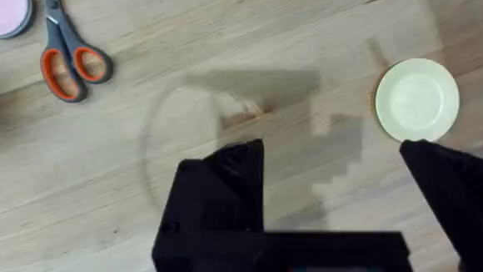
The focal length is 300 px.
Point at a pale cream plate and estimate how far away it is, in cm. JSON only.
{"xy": [417, 93], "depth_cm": 40.7}
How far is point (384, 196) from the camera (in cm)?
41.7
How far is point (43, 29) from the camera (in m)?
0.378
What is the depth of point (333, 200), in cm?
41.2
